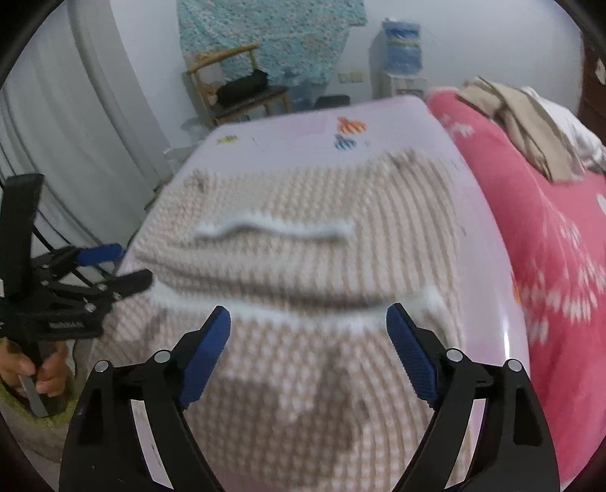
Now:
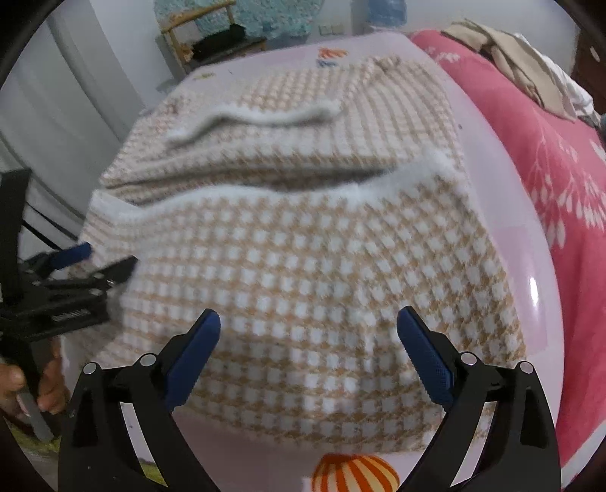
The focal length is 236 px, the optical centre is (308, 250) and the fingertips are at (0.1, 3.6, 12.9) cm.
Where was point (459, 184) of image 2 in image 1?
[444, 319]
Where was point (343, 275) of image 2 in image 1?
[341, 386]
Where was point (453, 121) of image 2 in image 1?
[455, 237]
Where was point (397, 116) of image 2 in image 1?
[404, 234]
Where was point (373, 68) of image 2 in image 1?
[388, 170]
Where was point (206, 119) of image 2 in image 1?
[234, 226]
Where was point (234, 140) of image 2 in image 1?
[259, 252]
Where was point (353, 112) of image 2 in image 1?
[365, 229]
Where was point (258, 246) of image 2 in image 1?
[280, 362]
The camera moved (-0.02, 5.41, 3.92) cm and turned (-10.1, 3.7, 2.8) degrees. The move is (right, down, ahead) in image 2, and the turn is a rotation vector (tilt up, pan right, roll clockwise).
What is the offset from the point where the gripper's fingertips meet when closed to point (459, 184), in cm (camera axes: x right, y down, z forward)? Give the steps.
Match in image 1: (444, 319)
Lens distortion: too large to triangulate
Depth ~ 11.8 cm
Right of the camera ~ 9.2 cm
Down from the camera ~ -4.0 cm
From the fingertips = (right, down, depth) - fingertips = (9.2, -4.0, 11.8) - (0.1, 3.6, 12.9) = (9.1, -7.6, -1.1) cm
If I closed now, would that point be between the fingertips? no
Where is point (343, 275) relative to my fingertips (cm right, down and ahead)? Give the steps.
Match in image 1: (341, 386)
Lens distortion: too large to triangulate
Depth ~ 12.0 cm
Right of the camera = (x - centre x) * depth / focal length = (343 - 308) * 12.0 / 236 = 1.8 cm
Down from the camera = (y - centre y) * depth / focal length = (275 - 250) * 12.0 / 236 = 1.3 cm
From the fingertips = (right, down, depth) - fingertips = (1.8, 1.3, 12.0) - (0.1, 3.6, 12.9) = (1.7, -2.3, -0.9) cm
If I closed now, would that point be between the fingertips? no
